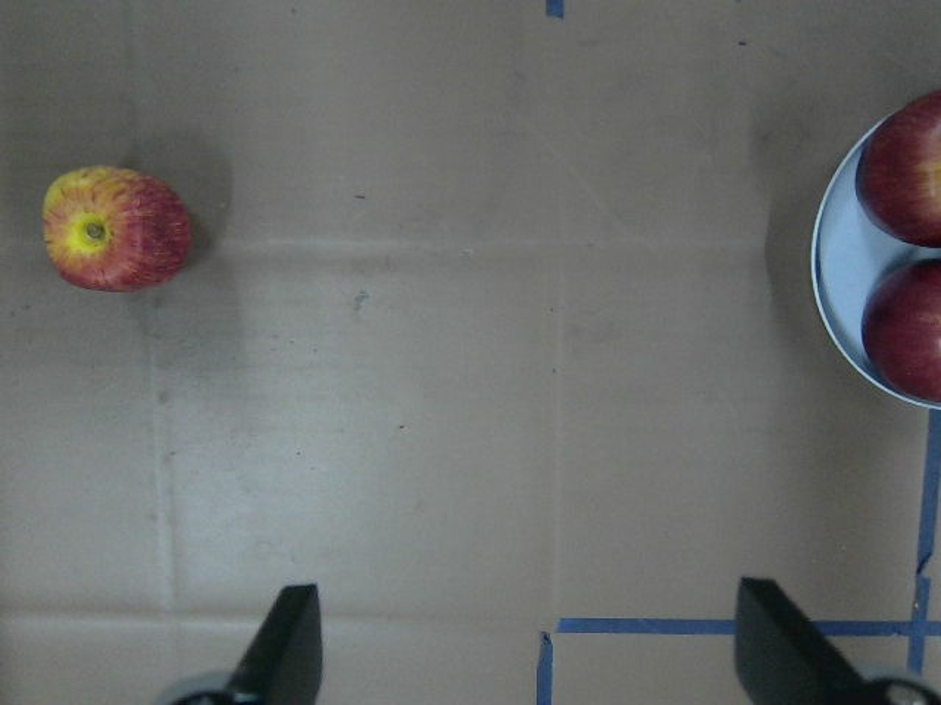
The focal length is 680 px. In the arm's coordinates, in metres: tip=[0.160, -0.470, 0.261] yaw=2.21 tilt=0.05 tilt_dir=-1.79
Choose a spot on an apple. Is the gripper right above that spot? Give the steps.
Apple: at (115, 226)
Where the gripper would land: (508, 423)
Gap right in the image ≈ -0.201 m
Gap up in the image ≈ 0.116 m
Image right, in the arm's axes = (cos(yaw), sin(yaw)) = (cos(2.21), sin(2.21)) = (-0.597, 0.803)
Image up, in the arm's axes = (-sin(yaw), cos(yaw)) = (-0.803, -0.597)
Move = gap right · image right + gap up · image up = -0.201 · (-0.597, 0.803) + 0.116 · (-0.803, -0.597) = (0.027, -0.231) m
Goal = tip + move = (0.160, -0.470) + (0.027, -0.231) = (0.187, -0.701) m
Length of the move = √(0.027² + (-0.231)²) = 0.233 m
Lined up (within 0.02 m)? 0.233 ≥ 0.02, so no
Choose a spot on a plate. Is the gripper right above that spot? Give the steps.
Plate: at (850, 253)
Where the gripper would land: (508, 423)
Gap right in the image ≈ 0.200 m
Gap up in the image ≈ 0.100 m
Image right, in the arm's axes = (cos(yaw), sin(yaw)) = (cos(2.21), sin(2.21)) = (-0.597, 0.803)
Image up, in the arm's axes = (-sin(yaw), cos(yaw)) = (-0.803, -0.597)
Move = gap right · image right + gap up · image up = 0.200 · (-0.597, 0.803) + 0.100 · (-0.803, -0.597) = (-0.200, 0.101) m
Goal = tip + move = (0.160, -0.470) + (-0.200, 0.101) = (-0.040, -0.369) m
Length of the move = √((-0.200)² + 0.101²) = 0.224 m
Lined up (within 0.02 m)? 0.224 ≥ 0.02, so no
